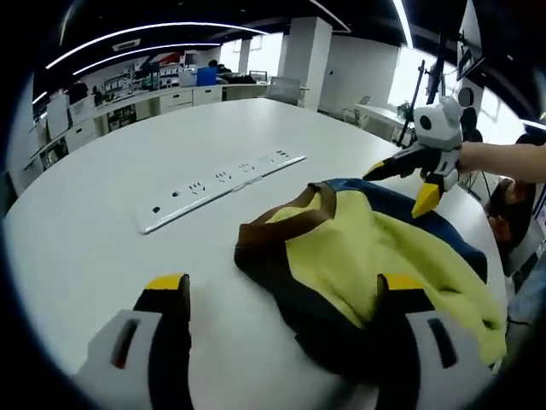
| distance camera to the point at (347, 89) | 377.8cm |
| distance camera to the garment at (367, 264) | 13.7cm |
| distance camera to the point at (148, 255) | 13.3cm |
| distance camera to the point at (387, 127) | 174.2cm |
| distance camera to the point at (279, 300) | 11.8cm |
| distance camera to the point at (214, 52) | 427.5cm |
